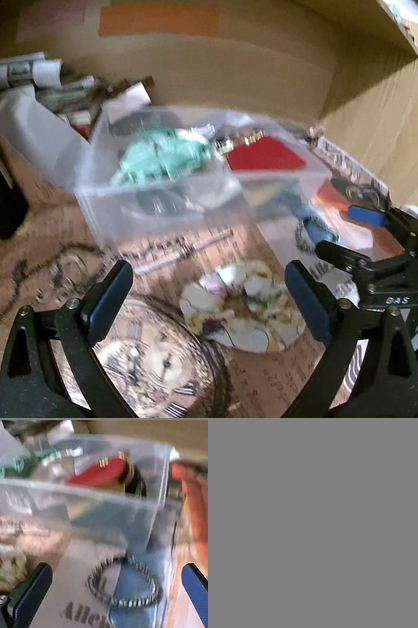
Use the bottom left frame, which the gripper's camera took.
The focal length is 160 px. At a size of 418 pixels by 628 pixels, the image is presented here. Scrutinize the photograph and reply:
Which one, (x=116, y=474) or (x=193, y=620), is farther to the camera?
(x=116, y=474)

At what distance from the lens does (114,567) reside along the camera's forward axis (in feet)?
0.533

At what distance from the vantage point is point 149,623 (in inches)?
4.51

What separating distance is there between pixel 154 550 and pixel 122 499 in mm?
78

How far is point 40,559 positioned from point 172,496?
0.212m

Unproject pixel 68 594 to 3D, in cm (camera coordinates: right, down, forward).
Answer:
(-3.4, 6.7, 14.2)

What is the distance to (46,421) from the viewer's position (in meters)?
0.304

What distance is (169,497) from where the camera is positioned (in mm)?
241

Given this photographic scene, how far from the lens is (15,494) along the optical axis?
18.2cm

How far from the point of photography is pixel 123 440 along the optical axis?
0.240 m

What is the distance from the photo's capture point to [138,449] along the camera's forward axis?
0.849 feet

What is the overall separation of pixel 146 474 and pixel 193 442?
134 mm

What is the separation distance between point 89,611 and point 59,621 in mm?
29

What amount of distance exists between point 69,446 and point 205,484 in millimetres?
280

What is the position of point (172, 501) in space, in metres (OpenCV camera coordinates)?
(0.104, -0.034, 0.233)

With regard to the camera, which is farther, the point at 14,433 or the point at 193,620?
the point at 14,433

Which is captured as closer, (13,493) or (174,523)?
(13,493)

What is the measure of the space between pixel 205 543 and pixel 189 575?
0.103 metres

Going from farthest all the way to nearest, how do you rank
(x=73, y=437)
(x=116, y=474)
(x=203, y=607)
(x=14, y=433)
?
(x=14, y=433)
(x=73, y=437)
(x=116, y=474)
(x=203, y=607)

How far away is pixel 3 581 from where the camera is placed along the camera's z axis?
0.436ft

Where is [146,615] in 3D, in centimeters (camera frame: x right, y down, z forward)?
(3.5, 7.8, 12.1)

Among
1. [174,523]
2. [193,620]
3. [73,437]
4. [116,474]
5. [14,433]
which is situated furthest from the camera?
[14,433]

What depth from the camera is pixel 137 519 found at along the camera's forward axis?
140 mm
